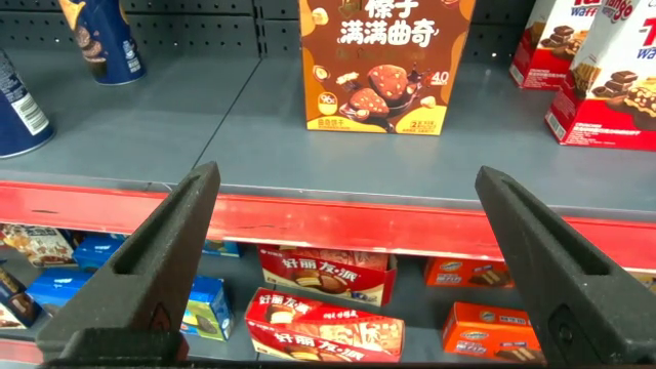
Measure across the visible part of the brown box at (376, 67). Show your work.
Physical size ~ 13.2 cm
Edge pixels: (303, 67), (456, 67)
Apparent size = 456 - 303 = 153 px
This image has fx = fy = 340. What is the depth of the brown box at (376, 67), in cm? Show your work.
Depth = focal length * physical size / apparent size = 340 * 13.2 / 153 = 29.3 cm
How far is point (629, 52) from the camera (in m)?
0.265
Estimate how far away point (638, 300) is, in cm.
7.0
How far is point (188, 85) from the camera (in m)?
0.421
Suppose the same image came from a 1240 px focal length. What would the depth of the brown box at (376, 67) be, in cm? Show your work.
Depth = focal length * physical size / apparent size = 1240 * 13.2 / 153 = 107.0 cm
